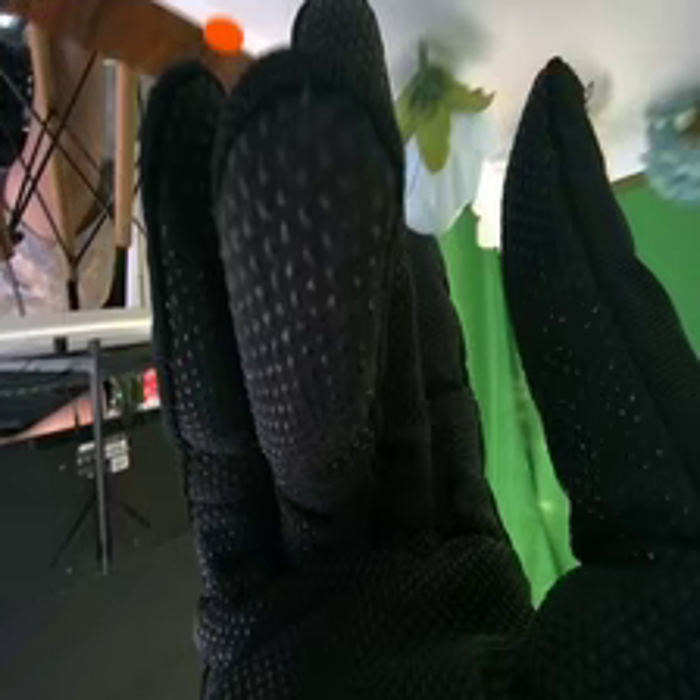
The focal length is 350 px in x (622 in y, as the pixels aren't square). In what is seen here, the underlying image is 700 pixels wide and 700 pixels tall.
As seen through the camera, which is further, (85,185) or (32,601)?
(85,185)

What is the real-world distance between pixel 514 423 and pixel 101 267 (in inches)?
49.10

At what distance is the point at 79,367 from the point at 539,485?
123.6 centimetres

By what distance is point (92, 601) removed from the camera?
24.88 inches

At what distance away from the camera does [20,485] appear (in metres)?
0.593

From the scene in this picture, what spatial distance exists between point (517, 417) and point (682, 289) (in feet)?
1.534

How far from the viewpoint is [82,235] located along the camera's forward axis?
850mm

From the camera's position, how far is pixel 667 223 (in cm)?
92.7

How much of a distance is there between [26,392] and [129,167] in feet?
0.916

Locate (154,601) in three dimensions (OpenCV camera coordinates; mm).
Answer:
(-390, 280, 687)

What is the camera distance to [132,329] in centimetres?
58.2

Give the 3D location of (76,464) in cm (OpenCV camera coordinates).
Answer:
(-50.1, 11.8, 63.2)

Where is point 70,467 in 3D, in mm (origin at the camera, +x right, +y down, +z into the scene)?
(-508, 121, 627)

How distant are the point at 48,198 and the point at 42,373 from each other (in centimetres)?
36.5

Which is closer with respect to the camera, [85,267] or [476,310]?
[85,267]

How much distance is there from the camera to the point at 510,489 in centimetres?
121.2

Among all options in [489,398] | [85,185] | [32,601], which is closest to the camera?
[32,601]

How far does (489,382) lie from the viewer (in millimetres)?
1253

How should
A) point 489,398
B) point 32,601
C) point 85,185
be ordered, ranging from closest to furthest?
point 32,601, point 85,185, point 489,398

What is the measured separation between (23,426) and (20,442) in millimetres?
15

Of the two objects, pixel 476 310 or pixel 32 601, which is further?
pixel 476 310

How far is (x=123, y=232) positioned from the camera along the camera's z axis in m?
0.662

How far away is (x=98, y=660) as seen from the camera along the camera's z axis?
0.633 metres
